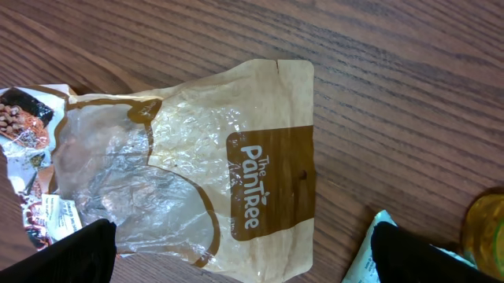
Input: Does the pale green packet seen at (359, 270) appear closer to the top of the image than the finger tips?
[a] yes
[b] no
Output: b
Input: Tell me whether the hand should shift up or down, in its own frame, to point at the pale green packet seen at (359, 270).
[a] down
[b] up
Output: a
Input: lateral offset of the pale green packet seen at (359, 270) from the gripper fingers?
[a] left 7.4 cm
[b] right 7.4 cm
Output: b
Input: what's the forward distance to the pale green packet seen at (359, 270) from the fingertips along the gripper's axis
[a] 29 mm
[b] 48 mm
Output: b
